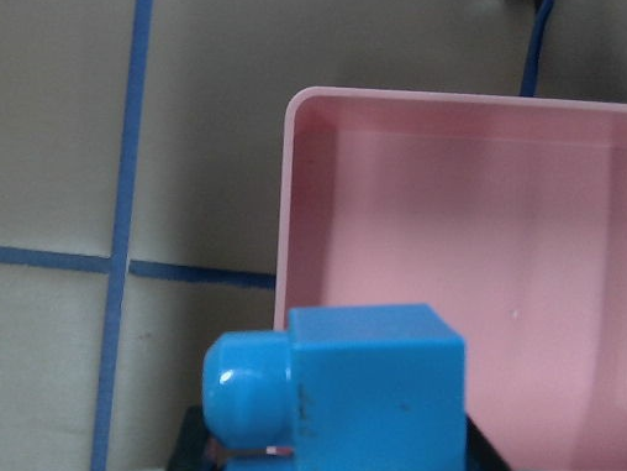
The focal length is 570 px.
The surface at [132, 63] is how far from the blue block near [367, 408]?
~10.5 inches
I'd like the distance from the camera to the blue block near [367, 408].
~5.0 inches
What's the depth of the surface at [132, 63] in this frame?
~12.8 inches
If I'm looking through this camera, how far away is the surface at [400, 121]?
~12.4 inches
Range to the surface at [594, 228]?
~14.5 inches
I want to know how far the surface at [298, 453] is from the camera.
~5.1 inches
